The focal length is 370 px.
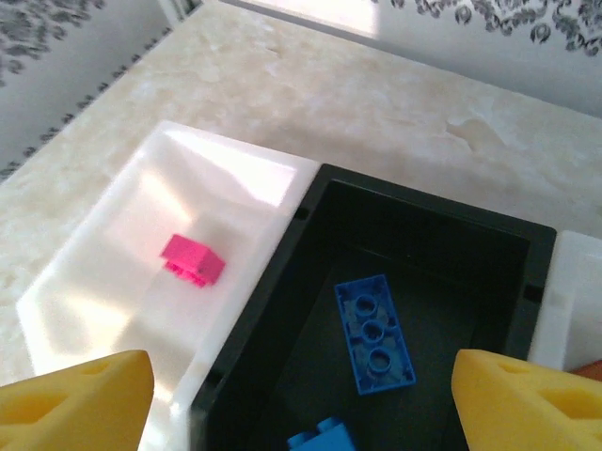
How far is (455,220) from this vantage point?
181 millimetres

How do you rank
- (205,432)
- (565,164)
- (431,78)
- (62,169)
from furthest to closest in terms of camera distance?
(62,169)
(431,78)
(565,164)
(205,432)

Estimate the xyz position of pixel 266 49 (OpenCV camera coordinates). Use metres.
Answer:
(-0.036, -0.190, 0.389)

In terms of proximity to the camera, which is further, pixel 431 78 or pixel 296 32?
pixel 296 32

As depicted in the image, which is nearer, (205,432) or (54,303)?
(205,432)

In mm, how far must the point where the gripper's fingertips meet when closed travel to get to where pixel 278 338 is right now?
116

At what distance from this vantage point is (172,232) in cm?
28.1

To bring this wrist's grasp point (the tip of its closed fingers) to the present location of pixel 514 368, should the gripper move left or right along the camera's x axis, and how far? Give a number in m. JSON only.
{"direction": "right", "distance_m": 0.046}

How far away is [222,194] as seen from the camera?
28.3 cm

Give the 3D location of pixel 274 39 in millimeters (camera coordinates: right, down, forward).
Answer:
(-29, -203, 394)

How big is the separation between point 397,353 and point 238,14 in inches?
16.16

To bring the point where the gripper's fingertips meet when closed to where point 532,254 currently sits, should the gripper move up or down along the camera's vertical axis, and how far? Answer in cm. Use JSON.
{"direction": "up", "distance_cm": 2.4}

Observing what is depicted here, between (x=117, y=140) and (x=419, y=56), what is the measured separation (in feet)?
1.01

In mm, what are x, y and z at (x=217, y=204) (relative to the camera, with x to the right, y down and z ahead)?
(-67, -20, 296)

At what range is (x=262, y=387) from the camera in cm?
20.7

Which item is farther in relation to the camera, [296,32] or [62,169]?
[296,32]

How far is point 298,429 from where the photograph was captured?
0.707 ft

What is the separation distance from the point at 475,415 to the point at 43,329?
0.752 ft

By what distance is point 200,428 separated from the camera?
0.16m

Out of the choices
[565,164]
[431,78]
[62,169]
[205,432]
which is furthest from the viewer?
[62,169]

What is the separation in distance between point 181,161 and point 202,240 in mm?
66

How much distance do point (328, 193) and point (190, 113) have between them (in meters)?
0.23

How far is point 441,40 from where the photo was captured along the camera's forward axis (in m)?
0.32

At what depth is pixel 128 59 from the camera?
0.48m

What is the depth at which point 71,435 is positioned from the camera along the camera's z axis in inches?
2.43

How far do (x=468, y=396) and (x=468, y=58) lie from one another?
1.048ft

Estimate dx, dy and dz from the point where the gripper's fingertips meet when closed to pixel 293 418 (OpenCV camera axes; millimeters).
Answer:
(-5, 77, 125)
